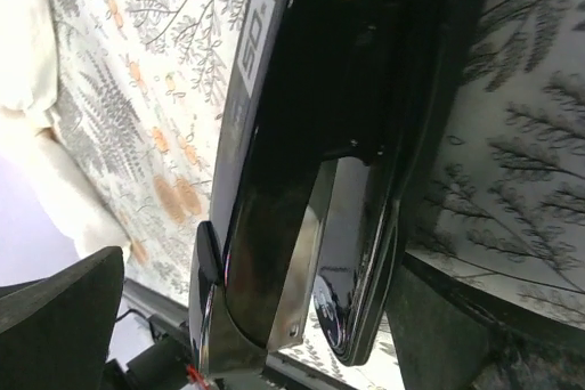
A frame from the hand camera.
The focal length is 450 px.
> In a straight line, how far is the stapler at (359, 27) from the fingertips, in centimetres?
roughly 8.4 cm
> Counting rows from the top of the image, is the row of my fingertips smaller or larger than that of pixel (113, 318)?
smaller
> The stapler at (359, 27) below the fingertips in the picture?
no
